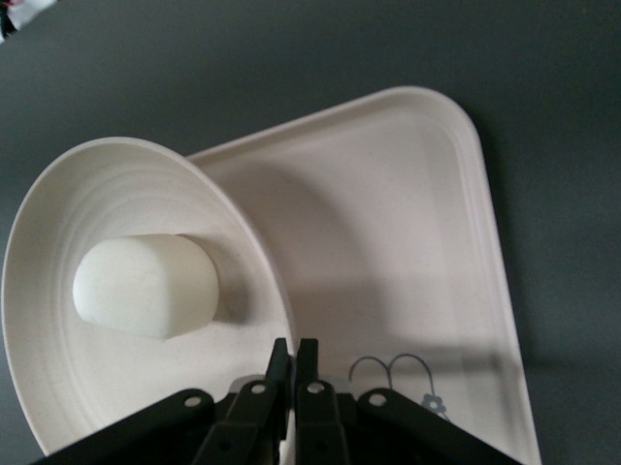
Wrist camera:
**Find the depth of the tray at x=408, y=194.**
About 17.5 centimetres from the camera.

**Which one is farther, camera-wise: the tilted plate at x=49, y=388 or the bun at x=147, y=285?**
The tilted plate is farther.

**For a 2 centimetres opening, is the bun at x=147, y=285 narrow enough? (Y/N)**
N.

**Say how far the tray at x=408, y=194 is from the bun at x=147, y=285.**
approx 12.2 centimetres

